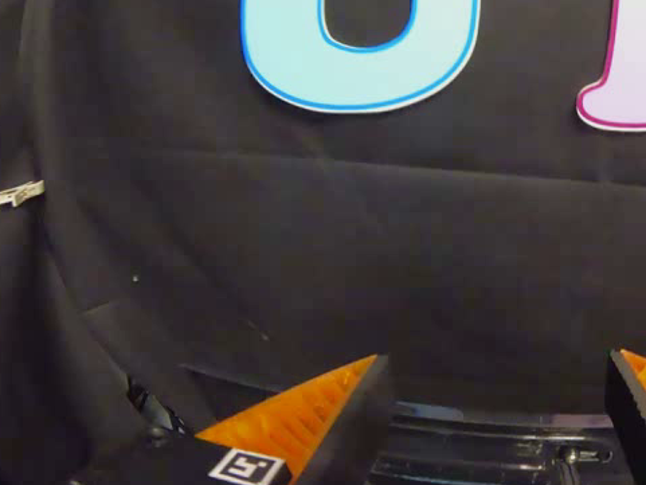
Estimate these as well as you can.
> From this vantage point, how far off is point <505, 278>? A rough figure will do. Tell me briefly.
Roughly 20 inches from the viewpoint.
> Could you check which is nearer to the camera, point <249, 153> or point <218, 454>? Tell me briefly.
Point <218, 454> is the nearer one.
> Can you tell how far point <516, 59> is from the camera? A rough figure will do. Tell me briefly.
The depth is 15 inches.
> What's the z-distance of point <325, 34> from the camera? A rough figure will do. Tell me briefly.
Looks like 17 inches.
